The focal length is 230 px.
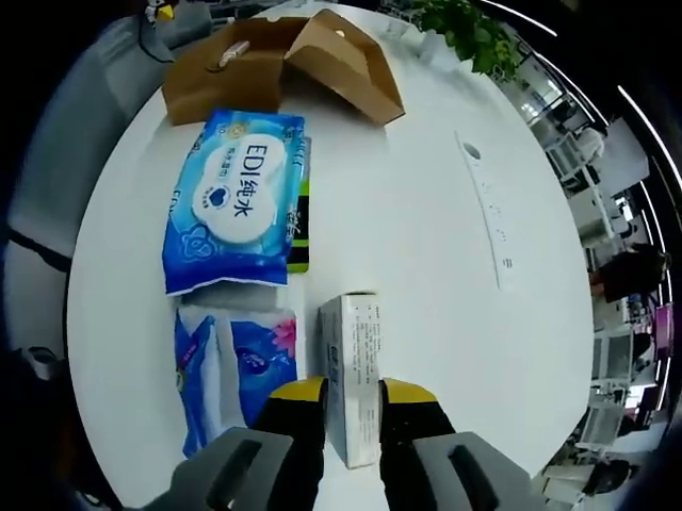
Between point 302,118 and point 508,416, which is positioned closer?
point 302,118

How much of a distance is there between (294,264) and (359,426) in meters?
0.132

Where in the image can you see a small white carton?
(353, 357)

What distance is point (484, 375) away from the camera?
0.220 metres

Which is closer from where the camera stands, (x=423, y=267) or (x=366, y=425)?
(x=366, y=425)

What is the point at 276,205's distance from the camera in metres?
0.160

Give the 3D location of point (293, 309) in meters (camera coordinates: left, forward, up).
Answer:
(0.047, 0.181, -0.029)

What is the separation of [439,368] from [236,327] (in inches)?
7.60

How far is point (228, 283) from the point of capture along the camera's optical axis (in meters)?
0.169

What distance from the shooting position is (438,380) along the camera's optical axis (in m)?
0.202

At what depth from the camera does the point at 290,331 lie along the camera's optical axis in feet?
0.456

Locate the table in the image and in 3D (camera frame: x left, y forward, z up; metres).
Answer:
(426, 213), at (-0.089, 0.247, 0.070)

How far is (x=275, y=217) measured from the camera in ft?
0.519

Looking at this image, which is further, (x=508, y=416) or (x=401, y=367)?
(x=508, y=416)

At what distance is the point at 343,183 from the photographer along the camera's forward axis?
22.5 cm

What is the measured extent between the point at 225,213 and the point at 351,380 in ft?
0.477

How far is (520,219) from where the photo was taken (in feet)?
1.052

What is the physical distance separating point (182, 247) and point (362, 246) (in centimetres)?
15.7

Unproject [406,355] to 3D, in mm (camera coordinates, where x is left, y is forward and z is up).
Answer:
(-52, 199, -77)
